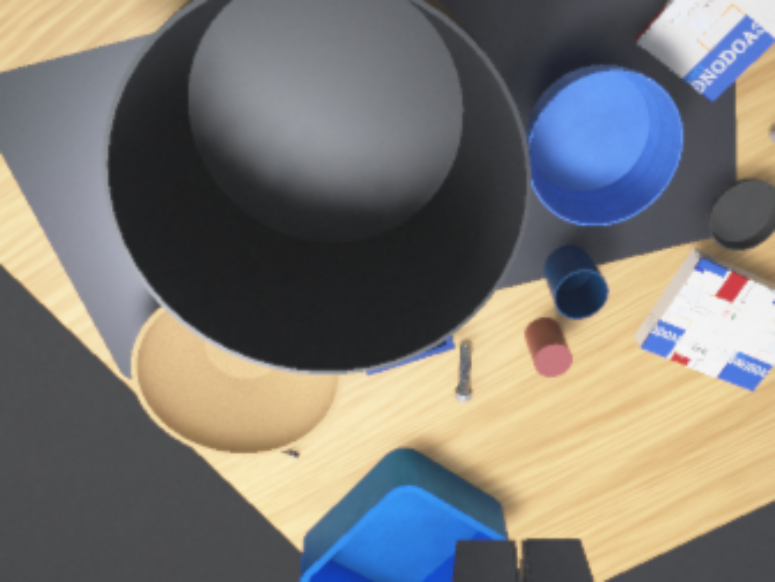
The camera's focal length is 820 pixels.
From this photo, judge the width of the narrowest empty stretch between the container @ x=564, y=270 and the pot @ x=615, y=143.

3.5 centimeters

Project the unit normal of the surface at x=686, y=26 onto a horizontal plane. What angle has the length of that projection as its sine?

18°

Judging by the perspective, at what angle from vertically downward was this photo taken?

28°

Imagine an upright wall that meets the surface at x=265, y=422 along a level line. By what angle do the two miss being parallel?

44°

